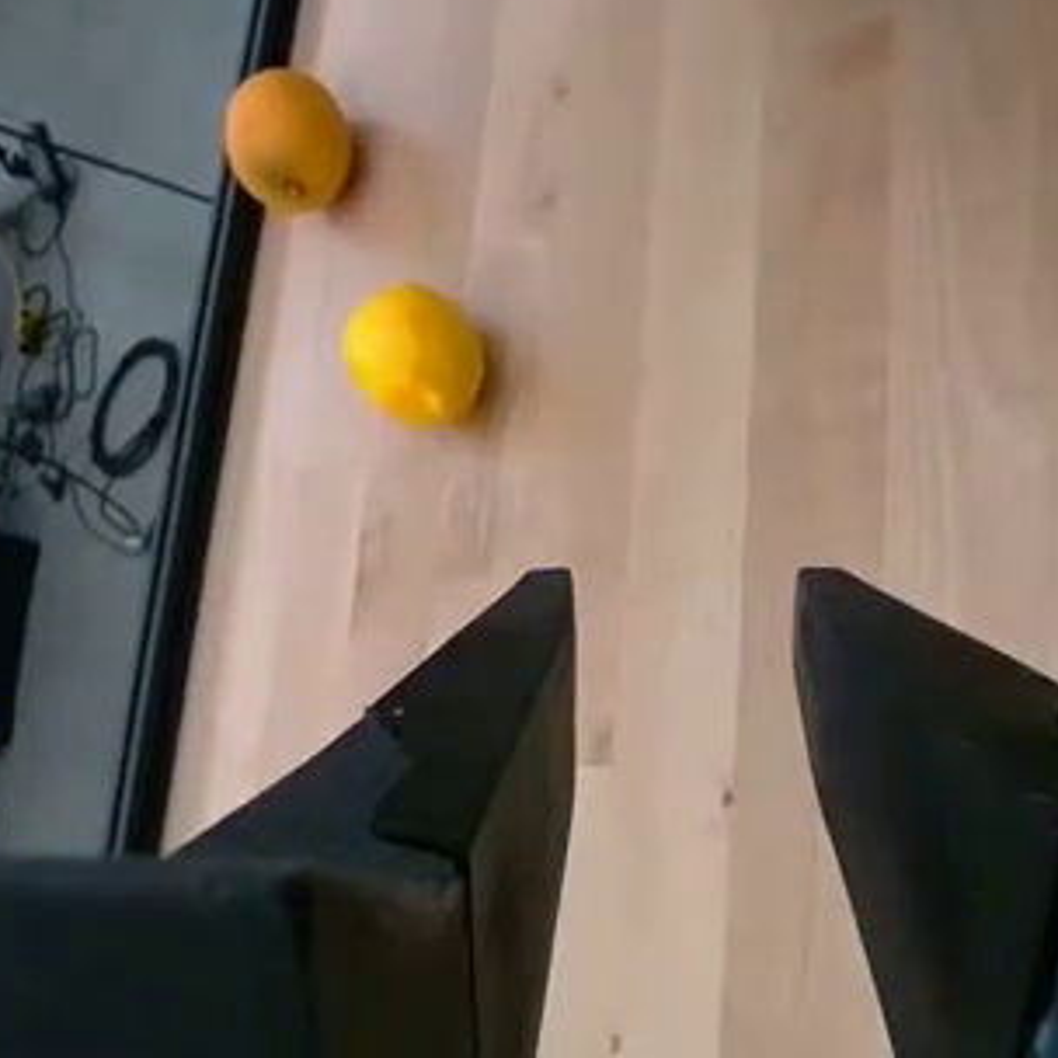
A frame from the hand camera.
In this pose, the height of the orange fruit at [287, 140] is two inches.
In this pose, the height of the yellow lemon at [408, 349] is two inches.
